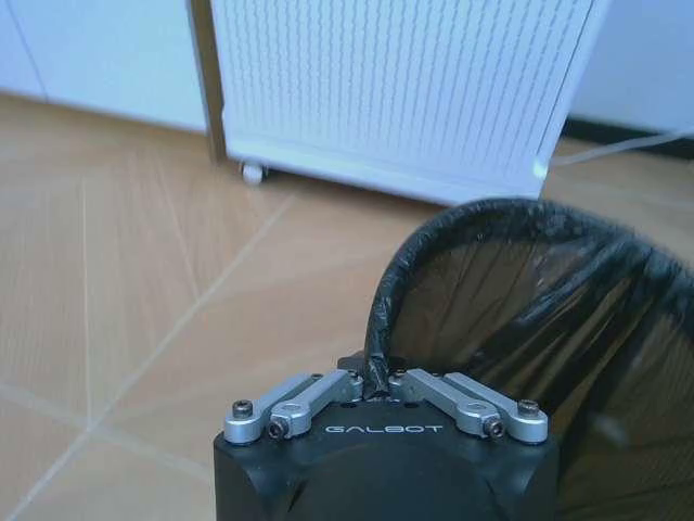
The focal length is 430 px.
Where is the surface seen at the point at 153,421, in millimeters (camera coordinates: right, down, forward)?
(-213, 167, 463)

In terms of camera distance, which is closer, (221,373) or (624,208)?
(221,373)

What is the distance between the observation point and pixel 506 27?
1.760ft

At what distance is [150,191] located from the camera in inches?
31.64

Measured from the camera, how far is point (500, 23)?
0.537 m

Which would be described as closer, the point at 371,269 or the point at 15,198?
the point at 371,269

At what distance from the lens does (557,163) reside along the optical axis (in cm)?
98.2

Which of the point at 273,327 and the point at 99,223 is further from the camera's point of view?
the point at 99,223

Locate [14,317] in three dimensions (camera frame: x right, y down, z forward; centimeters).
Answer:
(-44.2, 6.5, 55.9)

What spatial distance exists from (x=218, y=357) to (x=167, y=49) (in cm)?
56.3

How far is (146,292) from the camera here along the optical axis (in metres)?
0.608

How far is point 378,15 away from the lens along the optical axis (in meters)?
0.578

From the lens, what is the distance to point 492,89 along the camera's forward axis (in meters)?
0.586

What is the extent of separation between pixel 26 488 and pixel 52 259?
0.360 m

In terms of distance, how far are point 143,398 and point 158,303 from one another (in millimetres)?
151

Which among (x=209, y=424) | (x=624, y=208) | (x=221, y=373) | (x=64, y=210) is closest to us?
(x=209, y=424)

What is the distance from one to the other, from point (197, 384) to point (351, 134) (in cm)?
44.6

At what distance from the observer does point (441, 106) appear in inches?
24.54

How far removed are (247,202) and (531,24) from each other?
0.526 meters

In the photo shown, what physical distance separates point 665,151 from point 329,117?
2.811 ft

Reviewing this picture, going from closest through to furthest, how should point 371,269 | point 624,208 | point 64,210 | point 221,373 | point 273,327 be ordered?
point 221,373 < point 273,327 < point 371,269 < point 64,210 < point 624,208

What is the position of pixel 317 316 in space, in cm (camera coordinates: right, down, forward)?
(-4.4, 6.7, 59.3)

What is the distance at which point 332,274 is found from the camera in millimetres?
658
